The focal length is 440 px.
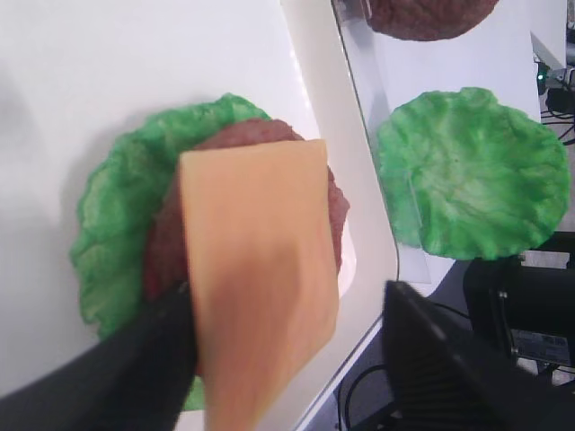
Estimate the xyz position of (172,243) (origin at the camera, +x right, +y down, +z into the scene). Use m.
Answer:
(-0.035, 0.014, 0.131)

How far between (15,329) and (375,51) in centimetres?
25.2

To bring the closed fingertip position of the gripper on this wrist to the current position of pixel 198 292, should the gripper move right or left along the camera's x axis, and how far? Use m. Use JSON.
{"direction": "left", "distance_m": 0.022}

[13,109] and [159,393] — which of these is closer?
[159,393]

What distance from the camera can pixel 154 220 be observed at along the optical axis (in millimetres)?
140

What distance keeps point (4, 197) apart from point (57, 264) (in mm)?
27

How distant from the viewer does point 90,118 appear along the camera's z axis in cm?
15.4

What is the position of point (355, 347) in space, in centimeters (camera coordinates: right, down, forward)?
(3.6, 8.3, 24.1)

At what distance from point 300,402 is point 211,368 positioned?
4.78 inches

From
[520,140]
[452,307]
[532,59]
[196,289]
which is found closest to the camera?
[196,289]

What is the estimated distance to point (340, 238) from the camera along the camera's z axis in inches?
7.47

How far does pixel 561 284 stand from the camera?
41.7cm

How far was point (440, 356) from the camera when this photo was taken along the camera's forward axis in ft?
0.275

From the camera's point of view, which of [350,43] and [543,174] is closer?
[543,174]

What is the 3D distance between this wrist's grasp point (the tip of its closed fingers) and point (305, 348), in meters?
0.031

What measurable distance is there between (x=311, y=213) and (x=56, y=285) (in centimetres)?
8.7

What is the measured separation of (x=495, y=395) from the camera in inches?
2.64

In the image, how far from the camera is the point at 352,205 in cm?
25.8

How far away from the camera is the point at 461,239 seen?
293 millimetres

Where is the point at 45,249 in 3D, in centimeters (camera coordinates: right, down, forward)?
(-7.9, 1.7, 14.4)

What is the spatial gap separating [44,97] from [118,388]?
109 millimetres

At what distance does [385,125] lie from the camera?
0.901 feet

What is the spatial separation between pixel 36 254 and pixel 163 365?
7.4cm

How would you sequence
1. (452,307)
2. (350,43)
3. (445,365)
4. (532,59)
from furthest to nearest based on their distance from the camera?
1. (532,59)
2. (452,307)
3. (350,43)
4. (445,365)

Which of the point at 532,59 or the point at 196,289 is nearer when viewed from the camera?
the point at 196,289

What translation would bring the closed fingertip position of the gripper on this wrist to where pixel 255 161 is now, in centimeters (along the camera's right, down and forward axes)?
(-1.0, -3.7, 0.1)

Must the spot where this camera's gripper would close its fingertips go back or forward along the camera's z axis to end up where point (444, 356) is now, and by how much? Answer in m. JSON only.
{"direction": "back", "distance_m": 0.039}
